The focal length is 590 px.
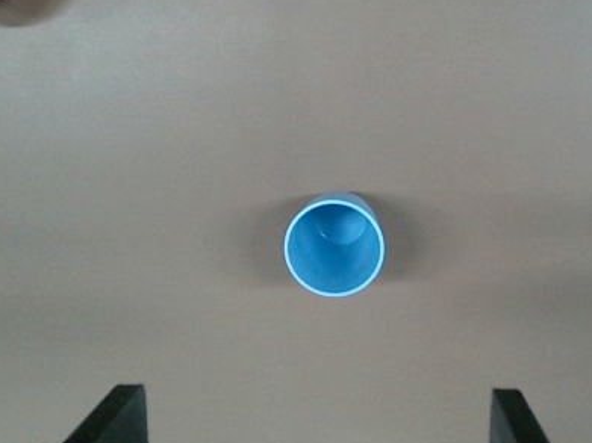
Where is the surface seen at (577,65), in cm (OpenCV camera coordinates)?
(25.5, -14.1, 49.9)

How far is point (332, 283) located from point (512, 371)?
22.7 centimetres

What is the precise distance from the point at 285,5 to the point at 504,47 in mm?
203

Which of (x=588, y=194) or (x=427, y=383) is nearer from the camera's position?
(x=588, y=194)

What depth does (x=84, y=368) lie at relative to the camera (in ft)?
2.08

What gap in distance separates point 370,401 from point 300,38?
364mm

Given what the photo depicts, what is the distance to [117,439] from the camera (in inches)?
5.53

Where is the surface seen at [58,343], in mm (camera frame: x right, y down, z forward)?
(-239, 124, 632)

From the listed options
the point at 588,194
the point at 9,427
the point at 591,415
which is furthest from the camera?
the point at 9,427

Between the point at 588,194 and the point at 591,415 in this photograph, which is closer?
the point at 588,194

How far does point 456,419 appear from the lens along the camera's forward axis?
59.3cm

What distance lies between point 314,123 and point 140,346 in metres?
0.29

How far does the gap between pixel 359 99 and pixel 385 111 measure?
0.03 meters

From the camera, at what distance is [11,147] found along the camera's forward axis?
1.938 feet

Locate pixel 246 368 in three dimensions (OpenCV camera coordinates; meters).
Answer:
(-0.049, 0.148, 0.610)

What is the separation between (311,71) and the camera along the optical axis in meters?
0.53

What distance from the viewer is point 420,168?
0.54m

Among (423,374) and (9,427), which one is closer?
(423,374)

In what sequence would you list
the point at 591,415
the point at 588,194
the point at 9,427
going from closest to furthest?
the point at 588,194 < the point at 591,415 < the point at 9,427

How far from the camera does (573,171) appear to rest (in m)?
0.52

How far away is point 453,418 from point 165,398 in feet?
0.97

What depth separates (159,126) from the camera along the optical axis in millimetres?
566

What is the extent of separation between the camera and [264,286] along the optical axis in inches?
23.16
